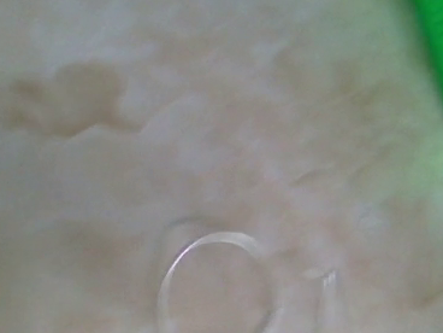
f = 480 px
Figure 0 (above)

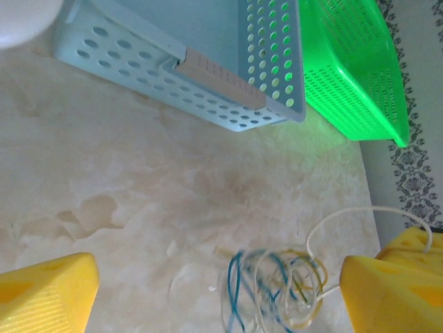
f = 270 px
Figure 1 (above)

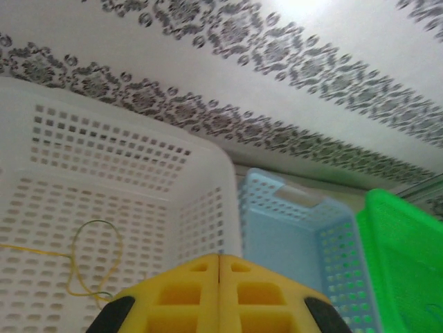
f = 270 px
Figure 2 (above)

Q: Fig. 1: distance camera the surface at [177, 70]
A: 0.170 metres
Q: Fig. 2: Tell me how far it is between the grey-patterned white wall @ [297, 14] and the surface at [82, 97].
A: 0.238 metres
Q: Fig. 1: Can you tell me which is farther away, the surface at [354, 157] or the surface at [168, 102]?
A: the surface at [354, 157]
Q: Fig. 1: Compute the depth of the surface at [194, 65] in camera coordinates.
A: 0.166 metres
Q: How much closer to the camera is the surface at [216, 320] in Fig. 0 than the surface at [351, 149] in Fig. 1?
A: 0.376 metres
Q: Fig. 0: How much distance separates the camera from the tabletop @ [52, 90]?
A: 0.170 metres
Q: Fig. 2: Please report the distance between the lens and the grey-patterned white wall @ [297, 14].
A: 0.285 metres
